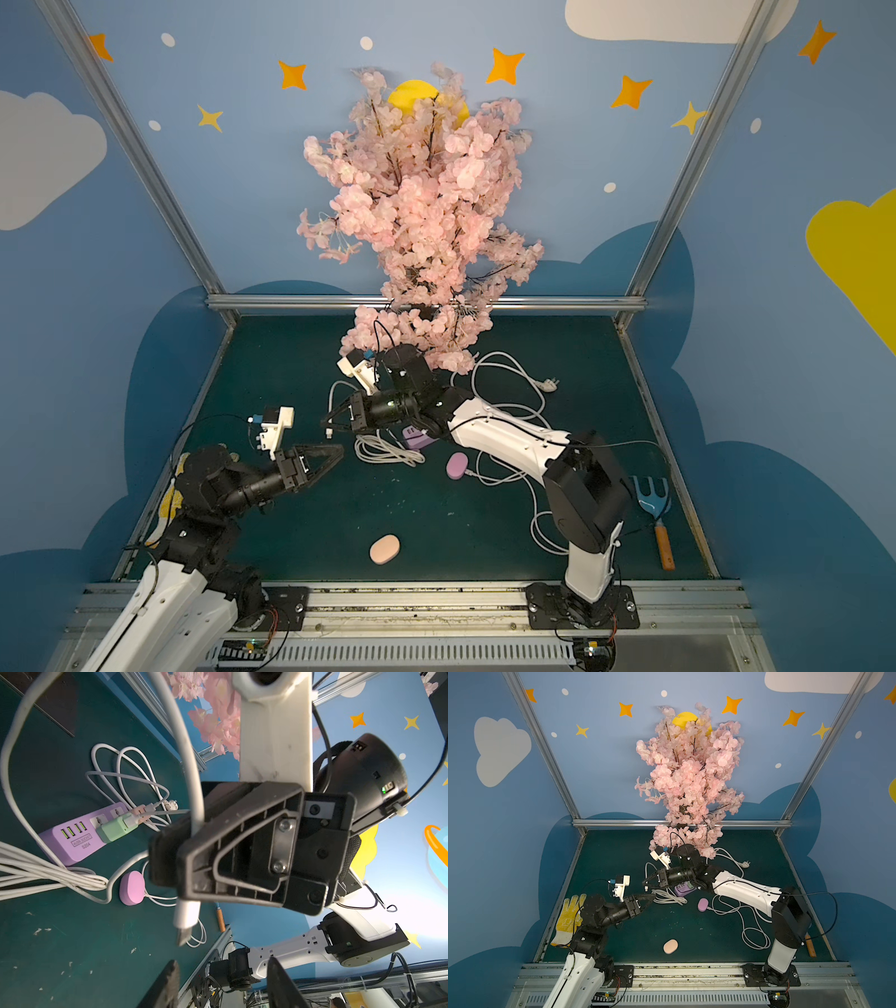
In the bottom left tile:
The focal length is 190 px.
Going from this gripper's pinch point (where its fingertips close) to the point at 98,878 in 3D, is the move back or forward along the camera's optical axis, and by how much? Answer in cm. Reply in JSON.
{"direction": "forward", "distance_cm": 16.3}

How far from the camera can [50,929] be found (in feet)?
0.707

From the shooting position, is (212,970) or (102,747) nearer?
(102,747)

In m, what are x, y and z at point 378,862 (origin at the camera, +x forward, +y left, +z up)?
(0.688, -0.566, -0.078)

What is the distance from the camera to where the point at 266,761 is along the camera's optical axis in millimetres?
117

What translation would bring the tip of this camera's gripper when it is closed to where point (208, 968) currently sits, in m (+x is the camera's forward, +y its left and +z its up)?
(0.410, 0.043, -0.278)

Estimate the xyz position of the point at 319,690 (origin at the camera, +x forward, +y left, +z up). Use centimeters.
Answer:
(74.2, -35.3, 51.5)

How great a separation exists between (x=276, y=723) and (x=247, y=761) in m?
0.025

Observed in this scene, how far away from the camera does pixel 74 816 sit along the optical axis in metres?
0.291

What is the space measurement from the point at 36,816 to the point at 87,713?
251mm

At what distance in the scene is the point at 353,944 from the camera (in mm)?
351

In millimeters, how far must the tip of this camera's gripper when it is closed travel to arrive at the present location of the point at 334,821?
98

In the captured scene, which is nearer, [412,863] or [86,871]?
[86,871]

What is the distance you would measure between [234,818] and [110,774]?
39.6 cm

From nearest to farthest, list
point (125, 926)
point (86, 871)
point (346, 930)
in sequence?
1. point (86, 871)
2. point (125, 926)
3. point (346, 930)

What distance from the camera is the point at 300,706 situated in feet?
0.323

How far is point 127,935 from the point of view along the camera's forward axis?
1.026ft

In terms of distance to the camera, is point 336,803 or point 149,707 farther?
point 149,707

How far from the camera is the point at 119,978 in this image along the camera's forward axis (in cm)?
27.3

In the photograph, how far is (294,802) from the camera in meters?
0.105

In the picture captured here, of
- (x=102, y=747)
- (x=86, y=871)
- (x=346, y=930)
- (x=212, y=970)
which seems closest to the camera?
(x=86, y=871)

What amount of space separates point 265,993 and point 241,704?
0.854m

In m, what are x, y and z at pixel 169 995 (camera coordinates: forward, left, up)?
(0.069, 0.021, -0.056)

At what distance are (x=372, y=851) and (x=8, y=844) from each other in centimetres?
92.7

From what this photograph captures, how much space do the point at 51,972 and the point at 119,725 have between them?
0.487 metres

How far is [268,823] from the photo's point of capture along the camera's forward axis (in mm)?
101

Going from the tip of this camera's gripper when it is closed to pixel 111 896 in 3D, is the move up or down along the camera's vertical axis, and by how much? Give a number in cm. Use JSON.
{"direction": "down", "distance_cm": 3.1}
